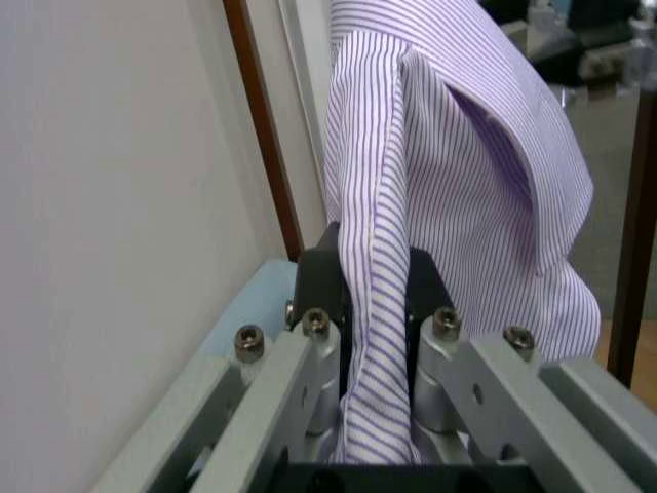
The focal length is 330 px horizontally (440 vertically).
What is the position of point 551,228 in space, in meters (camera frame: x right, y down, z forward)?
(0.107, -0.007, 0.156)

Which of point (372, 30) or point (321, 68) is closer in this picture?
point (372, 30)

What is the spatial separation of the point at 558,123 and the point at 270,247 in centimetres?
74.7

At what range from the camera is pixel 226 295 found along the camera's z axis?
708mm

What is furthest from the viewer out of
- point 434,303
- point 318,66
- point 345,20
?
point 318,66

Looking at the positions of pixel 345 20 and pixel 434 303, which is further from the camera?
pixel 345 20

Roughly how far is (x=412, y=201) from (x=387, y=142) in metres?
0.042

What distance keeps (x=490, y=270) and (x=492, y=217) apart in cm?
2.1

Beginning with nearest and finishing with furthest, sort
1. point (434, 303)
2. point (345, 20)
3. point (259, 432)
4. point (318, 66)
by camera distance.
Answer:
1. point (259, 432)
2. point (434, 303)
3. point (345, 20)
4. point (318, 66)

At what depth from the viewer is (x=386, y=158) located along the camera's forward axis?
0.384 feet

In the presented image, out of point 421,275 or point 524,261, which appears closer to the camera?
point 421,275

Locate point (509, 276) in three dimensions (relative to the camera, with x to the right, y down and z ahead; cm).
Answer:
(9.2, 1.1, 16.7)

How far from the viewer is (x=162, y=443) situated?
2.52 inches

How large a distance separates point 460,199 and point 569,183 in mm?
54

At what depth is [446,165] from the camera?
0.151 metres

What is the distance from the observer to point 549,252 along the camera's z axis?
0.521ft

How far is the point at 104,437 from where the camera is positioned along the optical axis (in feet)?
1.521

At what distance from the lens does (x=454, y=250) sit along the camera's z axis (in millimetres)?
163

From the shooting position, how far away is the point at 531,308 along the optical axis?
16.7 cm

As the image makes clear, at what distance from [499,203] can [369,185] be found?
0.081m

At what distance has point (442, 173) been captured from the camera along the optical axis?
0.501 ft

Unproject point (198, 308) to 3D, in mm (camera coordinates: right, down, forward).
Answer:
(-245, 87, 638)

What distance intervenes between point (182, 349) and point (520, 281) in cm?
57.5
